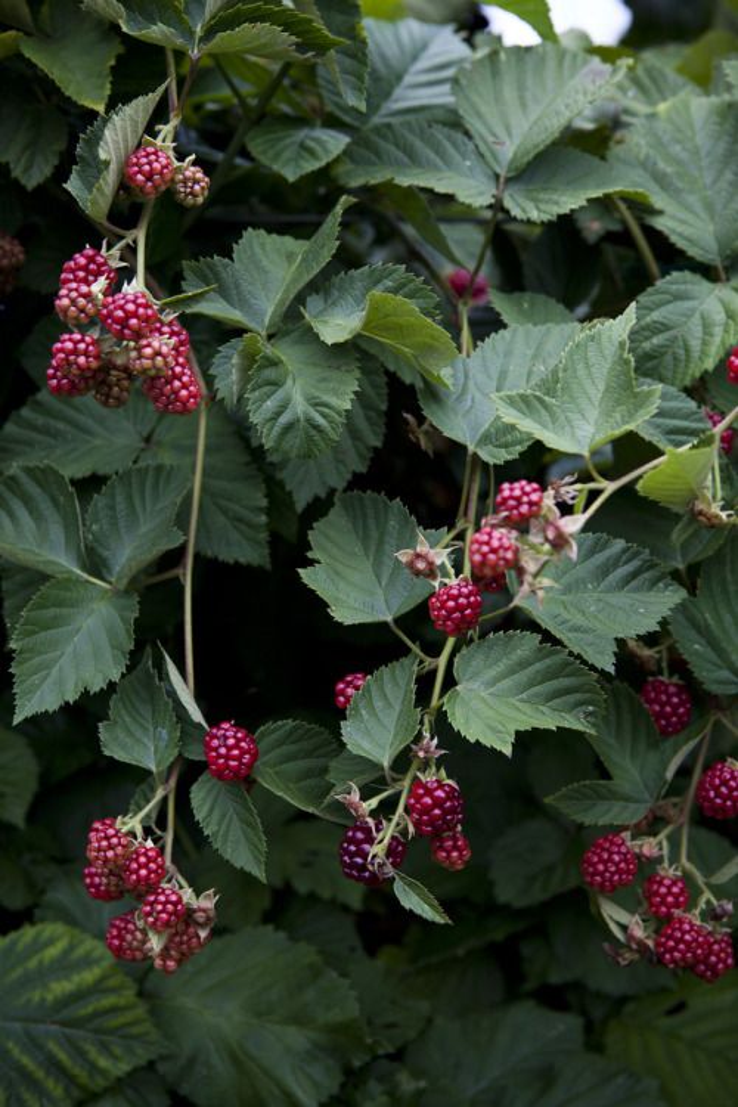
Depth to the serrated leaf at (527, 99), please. It's about 68.8 centimetres away.
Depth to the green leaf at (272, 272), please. It's about 62.2 centimetres away.
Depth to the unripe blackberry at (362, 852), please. It's about 55.0 centimetres away.
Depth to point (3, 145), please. It's about 66.6 centimetres away.
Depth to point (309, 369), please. It's about 59.7 centimetres away.
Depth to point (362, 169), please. It's about 69.3 centimetres away.
